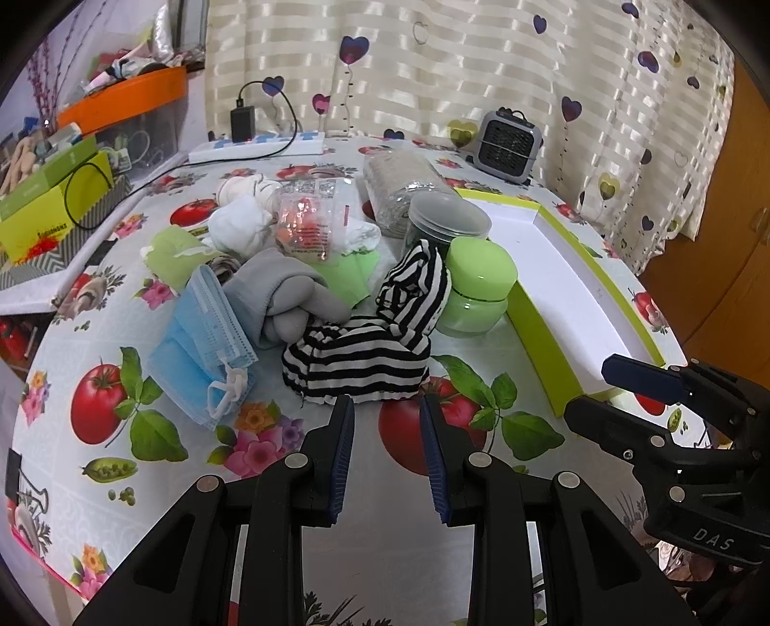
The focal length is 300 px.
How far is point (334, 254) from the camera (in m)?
0.236
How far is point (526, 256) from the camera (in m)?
0.308
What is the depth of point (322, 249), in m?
0.232
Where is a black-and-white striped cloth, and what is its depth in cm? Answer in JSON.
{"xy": [365, 347], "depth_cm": 16.5}
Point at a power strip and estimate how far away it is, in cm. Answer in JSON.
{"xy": [260, 142], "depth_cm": 41.4}
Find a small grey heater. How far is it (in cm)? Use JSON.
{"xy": [505, 144], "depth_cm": 44.9}
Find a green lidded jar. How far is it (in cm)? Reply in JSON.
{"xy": [475, 294], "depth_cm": 18.4}
